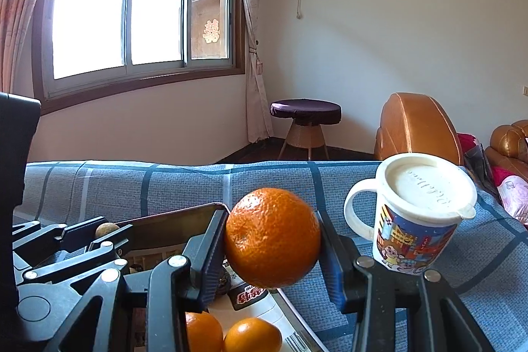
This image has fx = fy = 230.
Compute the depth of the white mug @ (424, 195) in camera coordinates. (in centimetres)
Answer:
16.3 cm
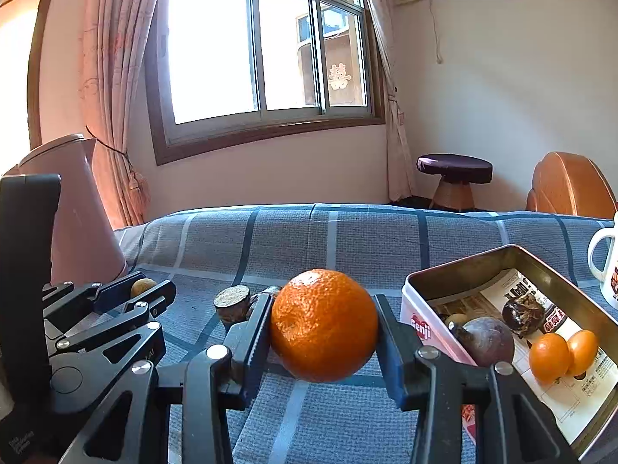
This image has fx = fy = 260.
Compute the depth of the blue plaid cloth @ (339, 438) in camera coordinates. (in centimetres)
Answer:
13.0 cm
